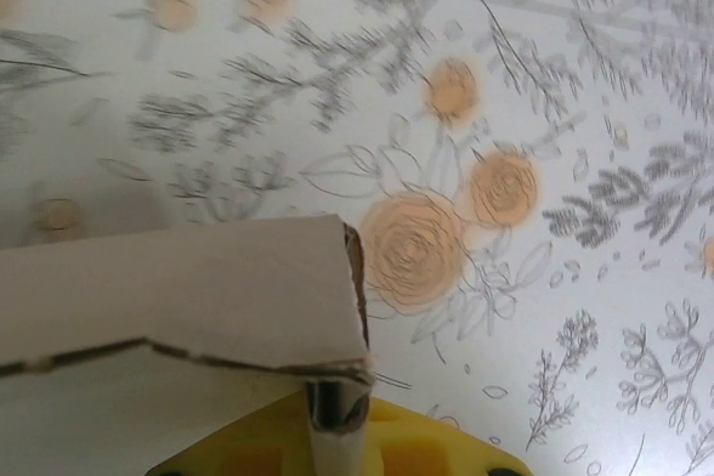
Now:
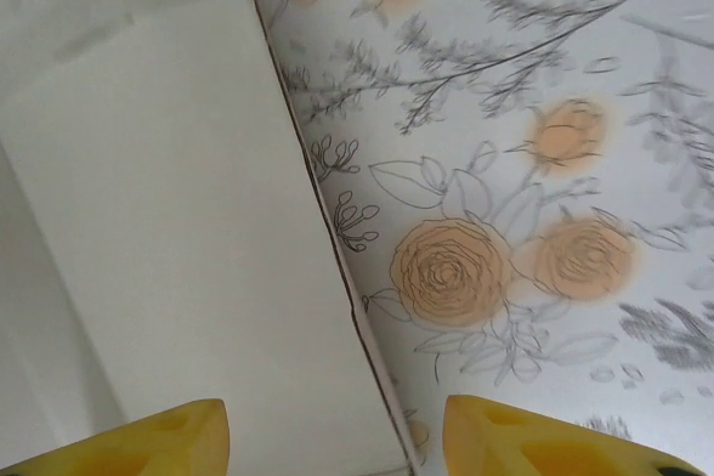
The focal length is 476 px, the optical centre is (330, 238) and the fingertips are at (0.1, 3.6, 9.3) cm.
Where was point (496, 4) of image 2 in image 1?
out of view
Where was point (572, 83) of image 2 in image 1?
[439, 49]
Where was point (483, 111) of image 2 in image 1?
[384, 89]
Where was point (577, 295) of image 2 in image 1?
[512, 220]
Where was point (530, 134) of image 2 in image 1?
[426, 98]
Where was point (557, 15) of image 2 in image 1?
out of view
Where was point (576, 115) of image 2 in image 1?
[451, 74]
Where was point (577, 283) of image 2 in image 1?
[508, 210]
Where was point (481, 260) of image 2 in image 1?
[433, 223]
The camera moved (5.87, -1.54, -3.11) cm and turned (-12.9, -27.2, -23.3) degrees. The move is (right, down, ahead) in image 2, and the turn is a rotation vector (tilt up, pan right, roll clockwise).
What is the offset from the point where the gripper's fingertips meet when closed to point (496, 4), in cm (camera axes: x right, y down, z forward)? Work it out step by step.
Match in image 1: out of view, so can't triangulate
Estimated depth ≈ 13.6 cm
Right of the camera = (x − centre x) × depth ÷ focal length = (496 − 330) × 13.6 ÷ 476 = 4.7 cm
Down from the camera = (y − centre y) × depth ÷ focal length = (4 − 238) × 13.6 ÷ 476 = -6.7 cm
Offset = (right, down, depth) − fingertips = (4.7, -6.7, 13.6) − (0.1, 3.6, 9.3) = (4.6, -10.3, 4.3) cm
Between the fingers? no
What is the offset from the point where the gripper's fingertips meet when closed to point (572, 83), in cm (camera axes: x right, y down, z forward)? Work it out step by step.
Match in image 1: (439, 49)
Lens distortion: small
Without the rotation = (439, 49) rotated by (12.9, 27.2, 23.3) degrees = (910, -33)
Disparity in x = 910 − 572 = 338 px
Pixels from centre = 910 − 330 = 580 px
Depth = (focal length × move right − pixels from centre × move ahead) ÷ disparity = (476 × 5.87 − 580 × (-3.11)) ÷ 338 = (2794.12 − (-1803.8)) ÷ 338 = 4597.92 ÷ 338 = 13.6 cm
Right of the camera = (x − centre x) × depth ÷ focal length = (572 − 330) × 13.6 ÷ 476 = 6.9 cm
Down from the camera = (y − centre y) × depth ÷ focal length = (83 − 238) × 13.6 ÷ 476 = -4.4 cm
Offset = (right, down, depth) − fingertips = (6.9, -4.4, 13.6) − (0.1, 3.6, 9.3) = (6.8, -8.0, 4.3) cm
Between the fingers? no
